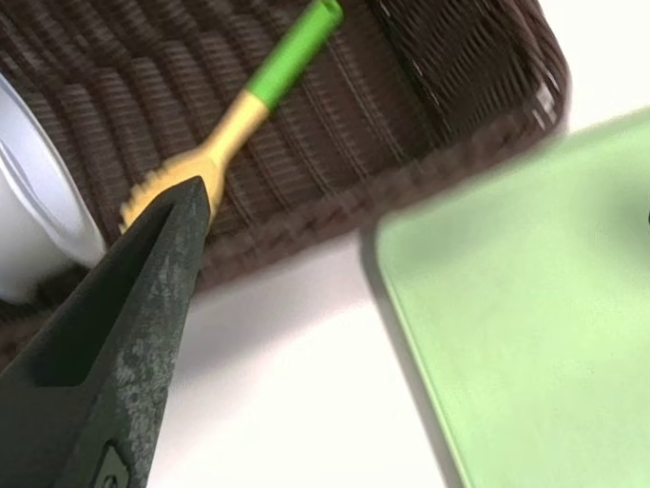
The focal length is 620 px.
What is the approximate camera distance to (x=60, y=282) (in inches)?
11.78

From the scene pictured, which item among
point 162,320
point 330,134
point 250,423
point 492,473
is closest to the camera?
point 162,320

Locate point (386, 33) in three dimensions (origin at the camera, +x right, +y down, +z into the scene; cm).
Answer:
(3.6, -12.1, 34.6)

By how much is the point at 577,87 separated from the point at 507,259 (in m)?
0.12

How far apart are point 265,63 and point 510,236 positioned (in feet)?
0.55

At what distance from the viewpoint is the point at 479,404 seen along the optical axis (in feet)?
0.98

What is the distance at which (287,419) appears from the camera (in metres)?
0.31

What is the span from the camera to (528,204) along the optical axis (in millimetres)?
324

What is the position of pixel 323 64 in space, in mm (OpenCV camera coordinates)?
(0, -103, 347)

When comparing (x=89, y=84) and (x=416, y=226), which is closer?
(x=416, y=226)

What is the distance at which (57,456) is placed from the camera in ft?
0.22

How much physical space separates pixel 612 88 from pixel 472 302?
155 millimetres

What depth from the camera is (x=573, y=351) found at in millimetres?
301

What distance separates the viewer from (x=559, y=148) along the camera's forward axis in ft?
1.08

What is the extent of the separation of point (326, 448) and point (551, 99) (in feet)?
0.63

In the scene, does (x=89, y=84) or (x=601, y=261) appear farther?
(x=89, y=84)

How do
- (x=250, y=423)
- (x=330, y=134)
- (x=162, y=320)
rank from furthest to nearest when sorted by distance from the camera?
(x=330, y=134), (x=250, y=423), (x=162, y=320)

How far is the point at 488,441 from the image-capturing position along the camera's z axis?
293mm

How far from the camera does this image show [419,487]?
293mm

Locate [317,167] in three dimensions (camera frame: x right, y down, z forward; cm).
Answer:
(-0.3, -4.1, 32.9)

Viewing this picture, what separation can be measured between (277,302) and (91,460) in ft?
0.82

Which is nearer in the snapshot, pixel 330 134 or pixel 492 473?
pixel 492 473

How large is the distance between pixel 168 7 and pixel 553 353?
0.28 m
